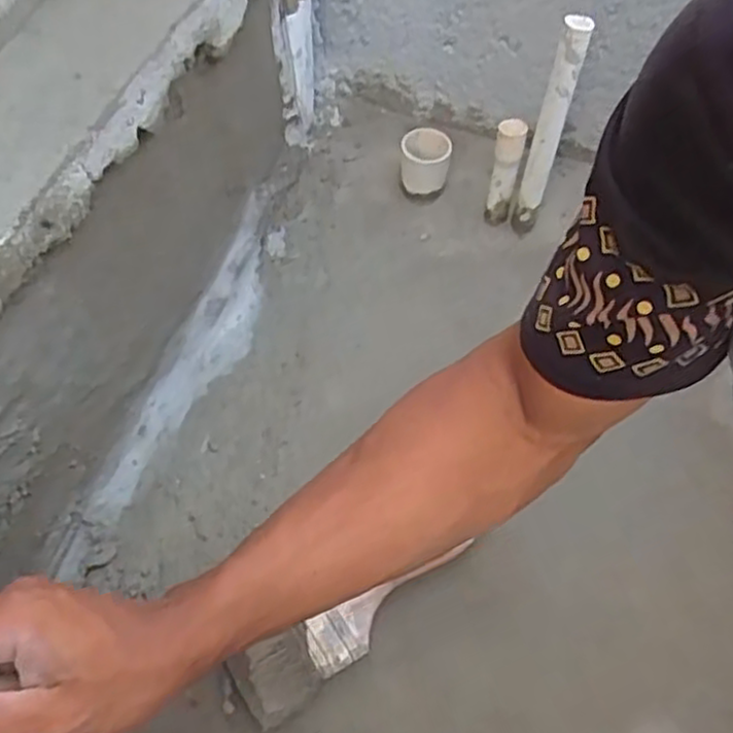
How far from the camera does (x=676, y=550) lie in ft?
1.928

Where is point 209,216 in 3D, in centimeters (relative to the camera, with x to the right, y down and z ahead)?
(-13.0, -12.4, 64.2)

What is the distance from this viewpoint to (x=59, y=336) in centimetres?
48.3

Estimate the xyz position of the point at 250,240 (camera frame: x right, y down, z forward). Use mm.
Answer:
(-105, -115, 704)

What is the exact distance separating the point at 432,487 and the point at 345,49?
1.683 ft

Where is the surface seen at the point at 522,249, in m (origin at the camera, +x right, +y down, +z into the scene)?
(0.148, -0.111, 0.732)

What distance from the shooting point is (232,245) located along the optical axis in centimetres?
68.9

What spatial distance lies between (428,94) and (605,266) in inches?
19.55

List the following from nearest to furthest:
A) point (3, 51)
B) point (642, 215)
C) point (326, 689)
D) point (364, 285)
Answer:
point (642, 215), point (3, 51), point (326, 689), point (364, 285)

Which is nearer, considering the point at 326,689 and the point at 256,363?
the point at 326,689

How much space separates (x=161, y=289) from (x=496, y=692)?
386mm

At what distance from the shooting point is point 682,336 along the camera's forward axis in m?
0.332

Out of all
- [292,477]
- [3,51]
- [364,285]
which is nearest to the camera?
[3,51]

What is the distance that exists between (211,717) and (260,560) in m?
0.173

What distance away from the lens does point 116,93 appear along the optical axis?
461 mm

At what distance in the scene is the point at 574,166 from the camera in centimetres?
77.2

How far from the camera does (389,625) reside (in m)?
0.552

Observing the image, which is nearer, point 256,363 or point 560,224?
point 256,363

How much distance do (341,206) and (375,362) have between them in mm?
180

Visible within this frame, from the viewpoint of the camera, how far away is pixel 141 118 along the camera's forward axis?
493 millimetres

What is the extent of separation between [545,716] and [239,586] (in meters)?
0.255

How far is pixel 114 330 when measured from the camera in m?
0.551

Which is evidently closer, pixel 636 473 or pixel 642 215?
pixel 642 215
